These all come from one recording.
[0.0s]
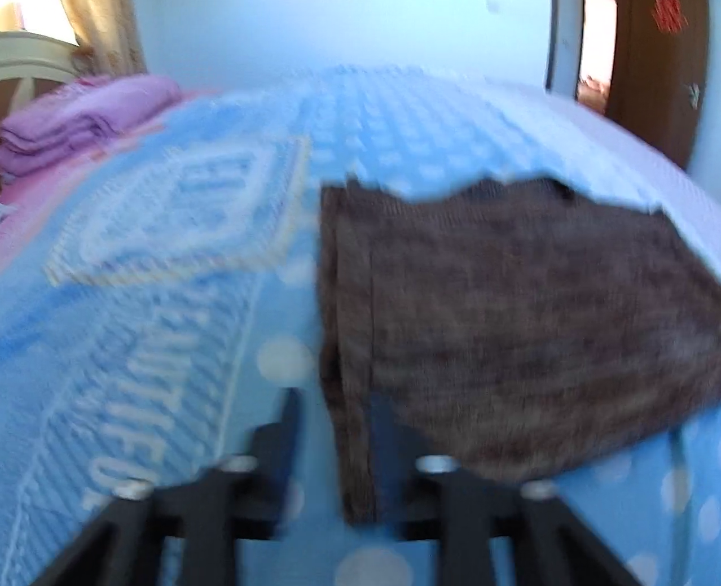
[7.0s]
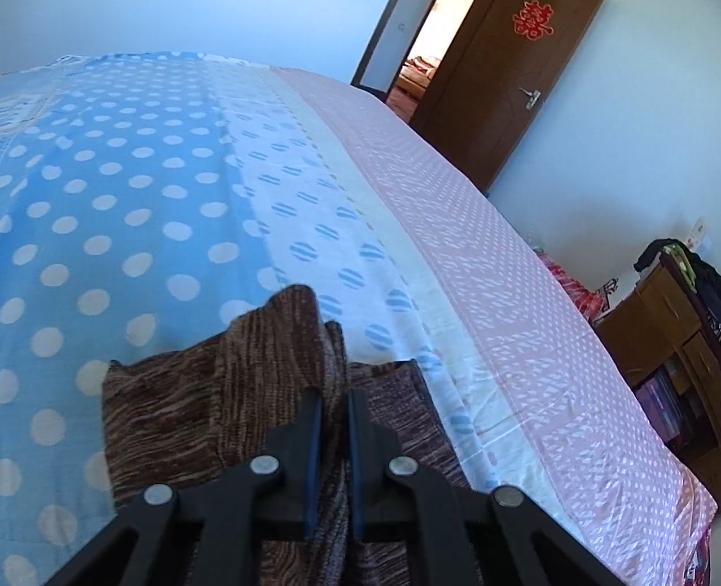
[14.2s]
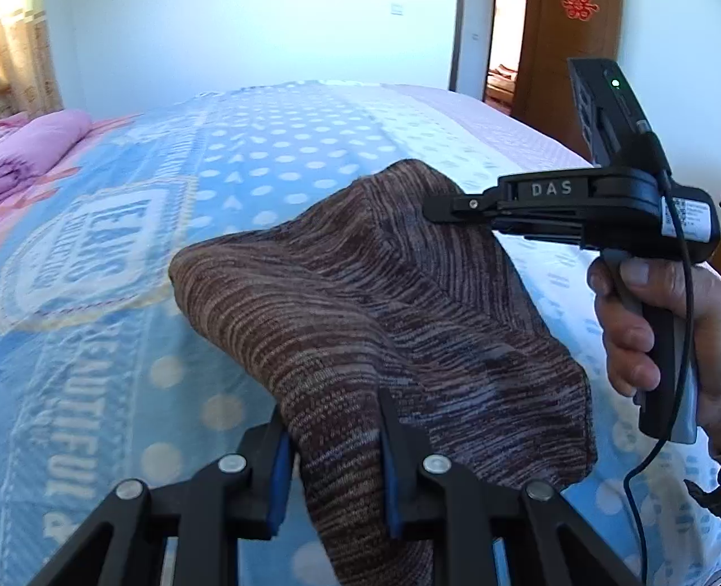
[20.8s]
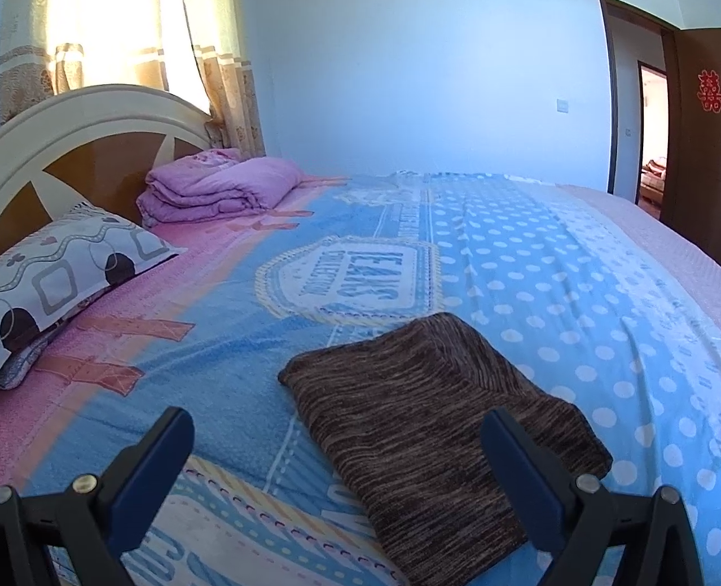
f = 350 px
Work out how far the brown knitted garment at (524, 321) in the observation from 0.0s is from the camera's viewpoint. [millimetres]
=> 199 mm
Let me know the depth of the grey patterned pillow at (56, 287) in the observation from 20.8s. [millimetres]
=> 422 mm
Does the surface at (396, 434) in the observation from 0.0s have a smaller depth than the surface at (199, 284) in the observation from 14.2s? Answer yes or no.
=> yes
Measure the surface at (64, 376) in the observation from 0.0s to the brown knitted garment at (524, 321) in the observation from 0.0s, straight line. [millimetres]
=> 302 mm
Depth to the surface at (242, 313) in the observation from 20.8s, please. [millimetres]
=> 489 mm
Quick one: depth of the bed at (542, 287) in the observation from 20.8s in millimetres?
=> 535 mm
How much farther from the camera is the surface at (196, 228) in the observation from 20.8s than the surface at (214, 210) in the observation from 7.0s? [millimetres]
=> 565 mm
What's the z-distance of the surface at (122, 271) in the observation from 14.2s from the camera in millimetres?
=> 310 mm
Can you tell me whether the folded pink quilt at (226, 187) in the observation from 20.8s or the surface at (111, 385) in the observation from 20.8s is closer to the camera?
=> the surface at (111, 385) in the observation from 20.8s
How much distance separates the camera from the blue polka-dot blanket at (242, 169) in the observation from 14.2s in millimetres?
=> 504 mm
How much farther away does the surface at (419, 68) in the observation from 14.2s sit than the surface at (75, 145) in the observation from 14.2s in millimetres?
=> 1270 mm
